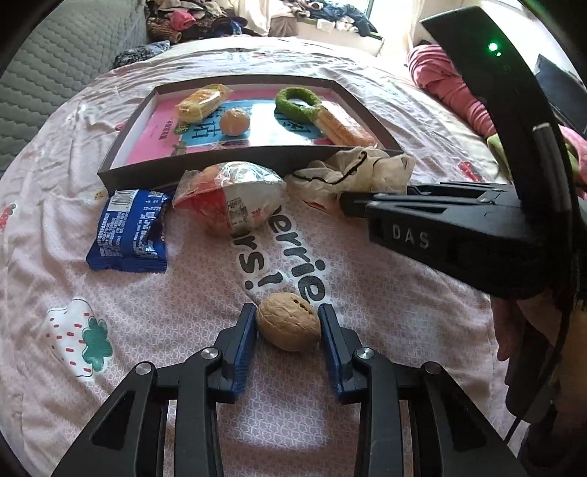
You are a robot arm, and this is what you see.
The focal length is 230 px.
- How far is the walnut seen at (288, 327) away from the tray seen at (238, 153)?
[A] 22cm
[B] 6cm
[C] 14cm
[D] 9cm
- [C]
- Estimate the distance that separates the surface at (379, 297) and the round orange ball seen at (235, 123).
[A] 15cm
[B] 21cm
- [B]
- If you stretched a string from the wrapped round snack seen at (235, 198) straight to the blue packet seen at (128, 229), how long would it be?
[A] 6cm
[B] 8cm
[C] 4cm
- [B]
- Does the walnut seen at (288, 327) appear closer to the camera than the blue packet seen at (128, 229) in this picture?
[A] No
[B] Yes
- [B]
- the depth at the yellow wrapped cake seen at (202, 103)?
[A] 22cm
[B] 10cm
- [A]
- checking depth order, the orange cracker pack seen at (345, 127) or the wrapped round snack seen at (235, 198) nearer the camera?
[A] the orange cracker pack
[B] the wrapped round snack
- [B]
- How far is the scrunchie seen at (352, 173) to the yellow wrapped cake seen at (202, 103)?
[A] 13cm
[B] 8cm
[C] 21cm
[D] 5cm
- [C]
